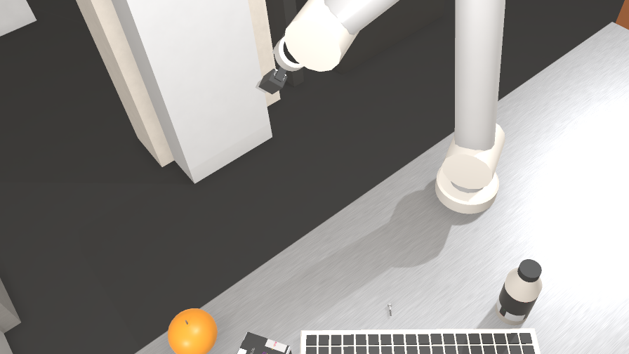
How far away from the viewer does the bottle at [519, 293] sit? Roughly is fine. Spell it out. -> thirty-two inches
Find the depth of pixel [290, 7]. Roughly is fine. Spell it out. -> ninety-two inches
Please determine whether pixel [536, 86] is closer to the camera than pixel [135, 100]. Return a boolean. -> true
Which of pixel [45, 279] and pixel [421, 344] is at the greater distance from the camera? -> pixel [45, 279]
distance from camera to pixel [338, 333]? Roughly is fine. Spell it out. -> thirty-four inches
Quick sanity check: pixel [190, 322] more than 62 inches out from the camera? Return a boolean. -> false
